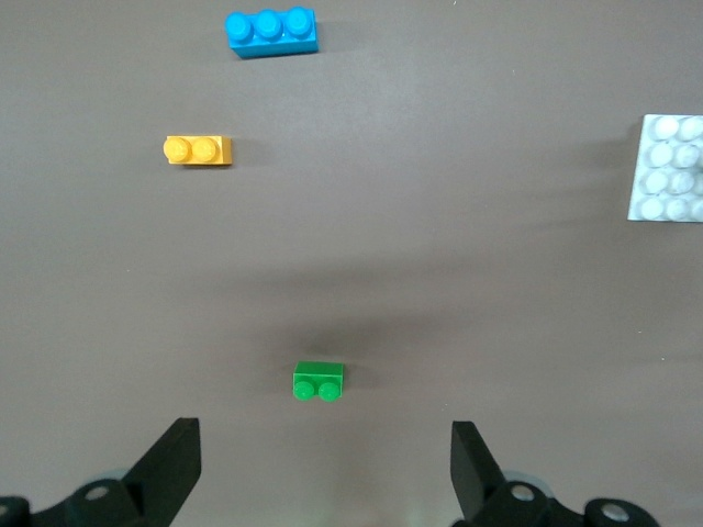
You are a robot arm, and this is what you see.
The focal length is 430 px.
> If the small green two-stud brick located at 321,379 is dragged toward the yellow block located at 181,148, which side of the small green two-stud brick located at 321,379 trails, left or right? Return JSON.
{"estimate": "right"}
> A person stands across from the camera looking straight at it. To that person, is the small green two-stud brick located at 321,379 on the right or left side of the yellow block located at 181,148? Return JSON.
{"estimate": "left"}
